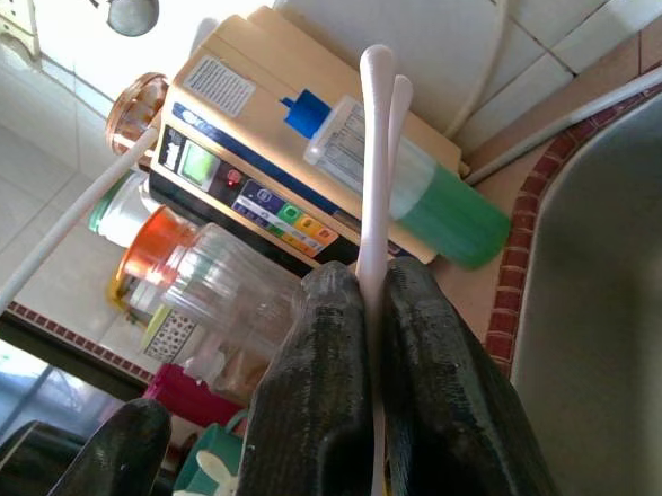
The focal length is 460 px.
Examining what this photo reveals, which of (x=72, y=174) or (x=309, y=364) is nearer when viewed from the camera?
(x=309, y=364)

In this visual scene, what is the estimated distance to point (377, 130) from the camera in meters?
0.090

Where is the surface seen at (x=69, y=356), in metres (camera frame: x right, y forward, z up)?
(-0.493, 0.844, -0.205)

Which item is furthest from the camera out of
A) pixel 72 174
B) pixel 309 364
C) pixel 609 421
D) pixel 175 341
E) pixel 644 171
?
pixel 72 174

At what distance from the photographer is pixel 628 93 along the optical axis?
1.065ft

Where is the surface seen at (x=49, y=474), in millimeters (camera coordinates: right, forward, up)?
(-273, 434, -219)

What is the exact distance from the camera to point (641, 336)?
0.357 meters

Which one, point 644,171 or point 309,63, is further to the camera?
point 309,63

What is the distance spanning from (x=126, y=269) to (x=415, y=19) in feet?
1.154

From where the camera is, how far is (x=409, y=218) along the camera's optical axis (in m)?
0.354

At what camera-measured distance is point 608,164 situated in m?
0.351

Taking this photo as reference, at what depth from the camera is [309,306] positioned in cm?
7.4

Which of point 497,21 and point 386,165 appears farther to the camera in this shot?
point 497,21

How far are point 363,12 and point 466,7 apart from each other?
0.319 ft

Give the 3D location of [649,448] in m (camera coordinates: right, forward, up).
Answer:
(0.220, 0.312, -0.139)

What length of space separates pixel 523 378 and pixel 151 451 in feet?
0.811

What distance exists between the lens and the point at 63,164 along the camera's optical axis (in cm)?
91.5

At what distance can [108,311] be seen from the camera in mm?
876

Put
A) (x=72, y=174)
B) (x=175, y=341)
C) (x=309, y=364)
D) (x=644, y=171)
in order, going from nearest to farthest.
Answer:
(x=309, y=364) → (x=644, y=171) → (x=175, y=341) → (x=72, y=174)

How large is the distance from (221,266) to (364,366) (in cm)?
34.7

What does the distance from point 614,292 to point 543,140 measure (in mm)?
140

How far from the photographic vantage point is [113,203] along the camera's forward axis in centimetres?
62.3

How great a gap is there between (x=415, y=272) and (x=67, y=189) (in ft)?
3.234
